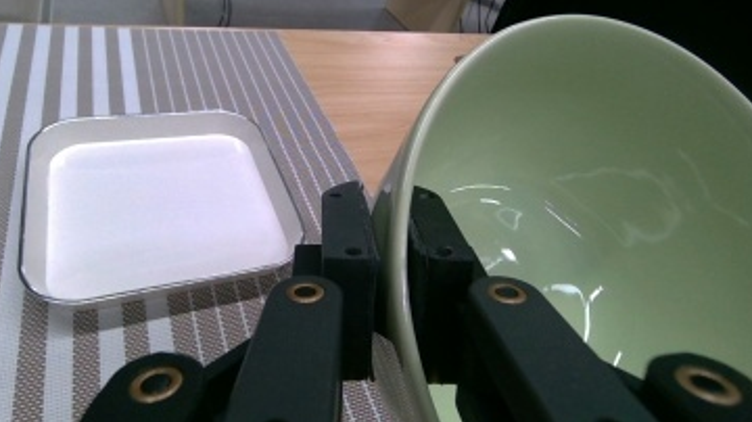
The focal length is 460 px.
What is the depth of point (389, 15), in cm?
233.7
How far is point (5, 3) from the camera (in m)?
1.645
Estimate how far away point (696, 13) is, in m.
1.067
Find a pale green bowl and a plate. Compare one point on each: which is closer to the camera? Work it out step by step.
Pale green bowl: at (594, 153), depth ≈ 14.8 cm
Plate: at (161, 214), depth ≈ 28.7 cm
Compare the depths: 14.8 < 28.7
Closer to the camera: pale green bowl
